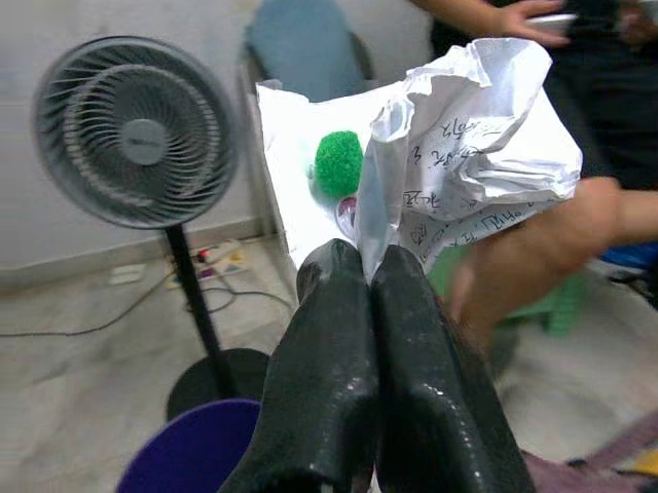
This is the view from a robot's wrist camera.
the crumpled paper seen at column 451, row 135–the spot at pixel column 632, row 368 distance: 1143 millimeters
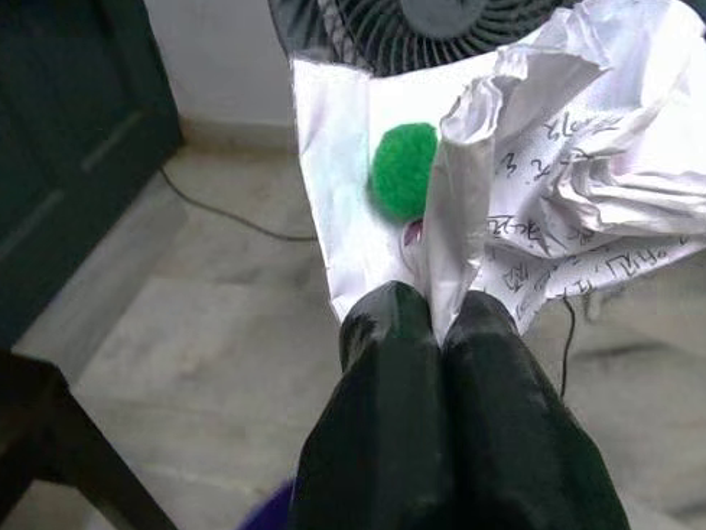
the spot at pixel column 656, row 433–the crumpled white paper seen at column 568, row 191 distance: 887 millimeters
